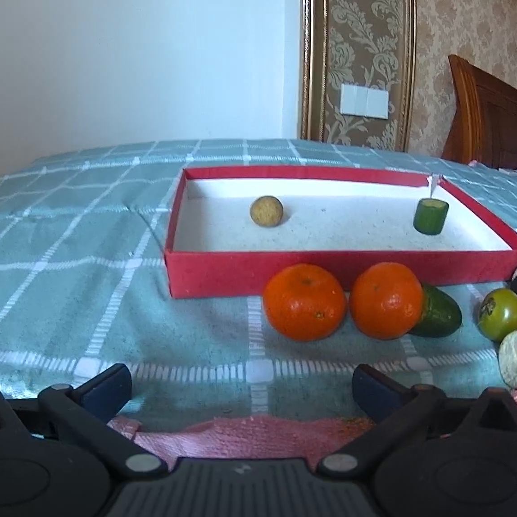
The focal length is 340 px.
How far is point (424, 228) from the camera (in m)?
0.292
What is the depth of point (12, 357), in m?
0.159
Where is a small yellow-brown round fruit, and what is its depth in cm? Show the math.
Pixel: (267, 210)
Endpoints: (250, 211), (283, 211)
Apparent span = 283 - 250 = 33 px
Actual span ≈ 2.8 cm
Depth = focal length * actual span / apparent span = 340 * 2.8 / 33 = 28.8 cm
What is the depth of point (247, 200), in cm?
34.4
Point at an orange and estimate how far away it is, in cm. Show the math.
Pixel: (305, 301)
Endpoints: (266, 315), (343, 290)
Apparent span = sqrt((343 - 266)^2 + (315 - 290)^2) = 81 px
Actual span ≈ 4.3 cm
Depth = focal length * actual span / apparent span = 340 * 4.3 / 81 = 18.0 cm
